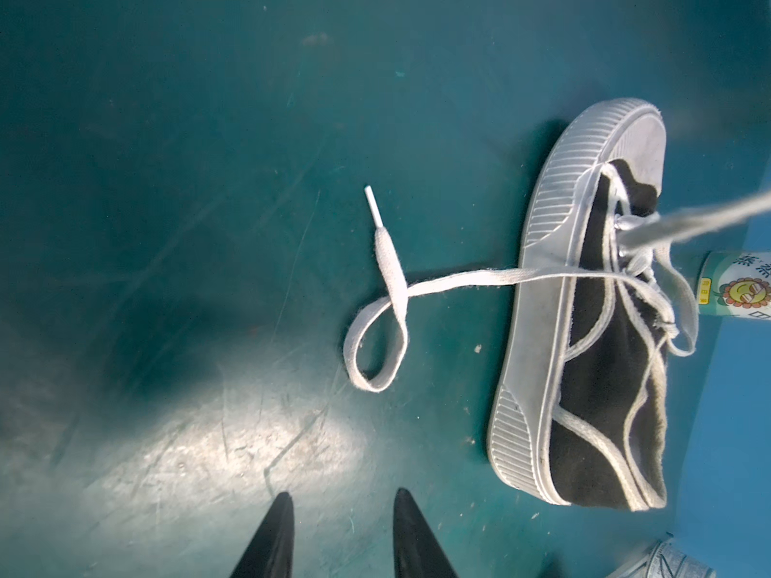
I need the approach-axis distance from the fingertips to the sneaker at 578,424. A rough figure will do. 7 cm
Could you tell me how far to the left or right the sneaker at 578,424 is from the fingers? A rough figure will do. right: 13 cm
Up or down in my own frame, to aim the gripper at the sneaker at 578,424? down
